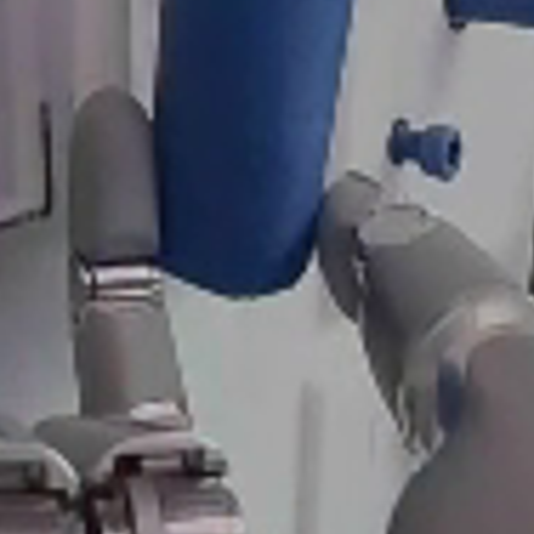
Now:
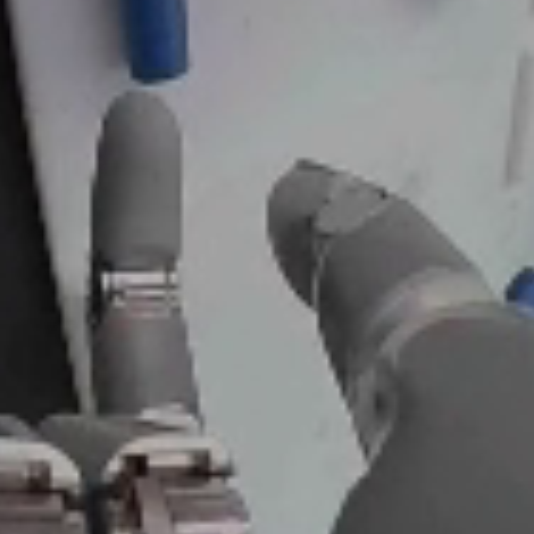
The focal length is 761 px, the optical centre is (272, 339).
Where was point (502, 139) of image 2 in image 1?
[288, 502]
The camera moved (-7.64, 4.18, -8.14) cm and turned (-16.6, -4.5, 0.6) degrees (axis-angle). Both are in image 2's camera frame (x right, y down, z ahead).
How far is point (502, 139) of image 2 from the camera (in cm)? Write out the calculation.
Match in image 1: (288, 502)
Lens distortion: too large to triangulate
Depth by eye ≈ 30.2 cm
